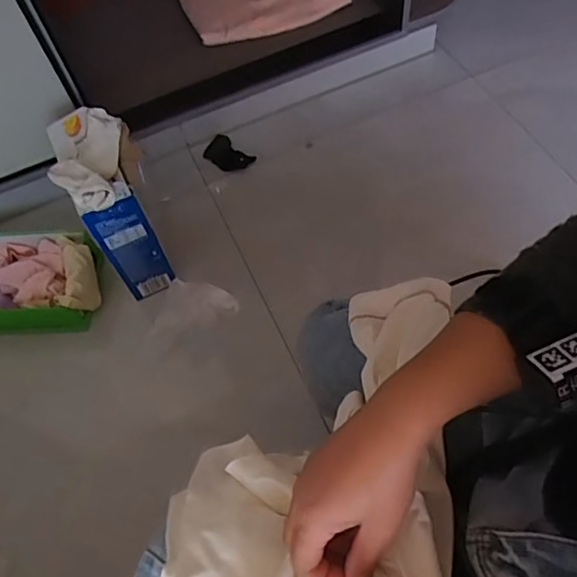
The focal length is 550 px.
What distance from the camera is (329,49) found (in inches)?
63.58

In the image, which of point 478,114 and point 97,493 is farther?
point 478,114

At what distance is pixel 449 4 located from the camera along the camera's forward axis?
1726 millimetres

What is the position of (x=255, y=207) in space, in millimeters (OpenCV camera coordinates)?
(-91, -223, 1504)

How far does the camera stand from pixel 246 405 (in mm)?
1209

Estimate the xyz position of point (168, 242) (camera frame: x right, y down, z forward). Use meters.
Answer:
(-0.313, -0.120, 1.421)

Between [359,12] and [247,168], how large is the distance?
618 mm

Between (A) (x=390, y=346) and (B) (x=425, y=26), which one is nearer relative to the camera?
(A) (x=390, y=346)

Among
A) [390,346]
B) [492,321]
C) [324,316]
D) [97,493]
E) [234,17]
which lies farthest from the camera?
[234,17]

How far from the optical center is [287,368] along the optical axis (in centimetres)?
125.4

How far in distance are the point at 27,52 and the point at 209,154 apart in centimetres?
53.6

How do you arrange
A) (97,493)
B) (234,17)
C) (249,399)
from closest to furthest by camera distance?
(97,493) < (249,399) < (234,17)

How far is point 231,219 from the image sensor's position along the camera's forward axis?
1.479 metres

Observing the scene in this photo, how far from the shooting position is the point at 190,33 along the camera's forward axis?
69.60 inches

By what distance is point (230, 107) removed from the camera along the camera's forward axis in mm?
1597

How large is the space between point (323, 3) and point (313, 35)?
9.3 cm

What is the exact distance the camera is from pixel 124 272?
4.012 ft

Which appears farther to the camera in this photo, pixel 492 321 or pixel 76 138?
pixel 76 138

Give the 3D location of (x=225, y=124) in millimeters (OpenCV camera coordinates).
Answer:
(-186, -485, 1608)

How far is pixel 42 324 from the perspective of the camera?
1.276 metres

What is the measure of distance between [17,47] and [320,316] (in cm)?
92.3

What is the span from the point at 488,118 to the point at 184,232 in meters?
0.996

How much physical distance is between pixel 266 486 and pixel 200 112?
52.48 inches
